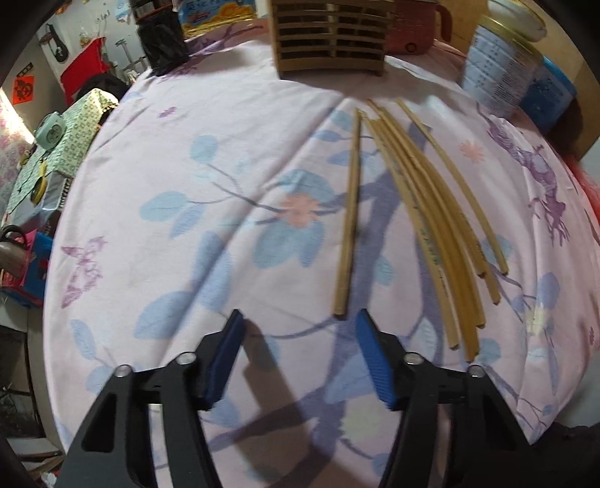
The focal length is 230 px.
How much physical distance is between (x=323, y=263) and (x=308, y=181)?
6.2 cm

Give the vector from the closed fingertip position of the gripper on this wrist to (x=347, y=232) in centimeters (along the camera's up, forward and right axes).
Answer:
(4.9, 1.3, 2.9)

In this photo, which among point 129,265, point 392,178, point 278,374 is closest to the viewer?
point 278,374

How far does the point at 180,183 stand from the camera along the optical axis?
16.0cm

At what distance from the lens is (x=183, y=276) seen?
133 mm

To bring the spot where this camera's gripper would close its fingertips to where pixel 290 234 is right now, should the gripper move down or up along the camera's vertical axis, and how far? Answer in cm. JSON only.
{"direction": "up", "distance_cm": 4.8}

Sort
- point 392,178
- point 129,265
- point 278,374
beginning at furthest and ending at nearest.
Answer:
point 392,178
point 129,265
point 278,374

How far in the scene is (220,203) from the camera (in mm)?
152

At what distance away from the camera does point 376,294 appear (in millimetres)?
129

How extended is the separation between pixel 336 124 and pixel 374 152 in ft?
0.15

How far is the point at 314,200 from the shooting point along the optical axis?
15.3cm

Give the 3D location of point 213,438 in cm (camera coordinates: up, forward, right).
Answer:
(-10.7, 9.7, -5.2)

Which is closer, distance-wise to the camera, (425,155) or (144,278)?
(144,278)

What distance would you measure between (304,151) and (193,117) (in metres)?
0.14

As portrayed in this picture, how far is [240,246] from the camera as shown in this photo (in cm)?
14.0

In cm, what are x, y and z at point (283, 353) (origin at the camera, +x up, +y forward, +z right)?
(-5.3, 11.8, -1.0)

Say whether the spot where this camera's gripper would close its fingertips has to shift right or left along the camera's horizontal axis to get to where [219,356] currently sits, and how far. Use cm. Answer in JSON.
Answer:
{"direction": "left", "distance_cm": 3.0}

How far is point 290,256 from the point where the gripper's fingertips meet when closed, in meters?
0.04

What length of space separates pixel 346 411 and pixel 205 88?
1.155ft

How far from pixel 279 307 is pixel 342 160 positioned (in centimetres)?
11.8

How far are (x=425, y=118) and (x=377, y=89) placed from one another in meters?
0.07

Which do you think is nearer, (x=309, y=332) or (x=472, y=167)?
(x=309, y=332)

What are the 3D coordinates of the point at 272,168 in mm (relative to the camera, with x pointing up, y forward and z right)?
(65, 163, -22)

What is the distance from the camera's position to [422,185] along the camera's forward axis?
157mm

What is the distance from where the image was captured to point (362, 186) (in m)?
0.16

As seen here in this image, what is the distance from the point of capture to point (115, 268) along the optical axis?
134mm
